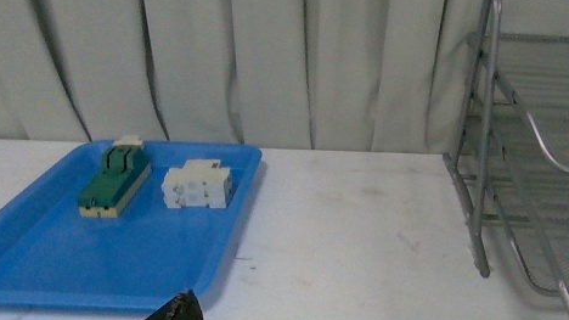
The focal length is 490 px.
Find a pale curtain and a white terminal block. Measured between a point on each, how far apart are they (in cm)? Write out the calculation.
Pale curtain: at (260, 20), depth ≈ 62.1 cm
White terminal block: at (197, 186), depth ≈ 59.3 cm
Offset across the image ≈ 22.6 cm
Depth offset = 62.1 - 59.3 = 2.8 cm
Straight-line distance = √(offset across the image² + depth offset²) = √(22.6² + 2.8²) = 22.8 cm
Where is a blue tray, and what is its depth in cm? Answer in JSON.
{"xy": [31, 262], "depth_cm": 50.8}
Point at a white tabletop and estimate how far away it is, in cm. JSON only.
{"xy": [345, 262], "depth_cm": 52.0}
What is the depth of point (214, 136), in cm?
72.9
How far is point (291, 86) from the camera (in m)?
0.68
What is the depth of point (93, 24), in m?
0.63
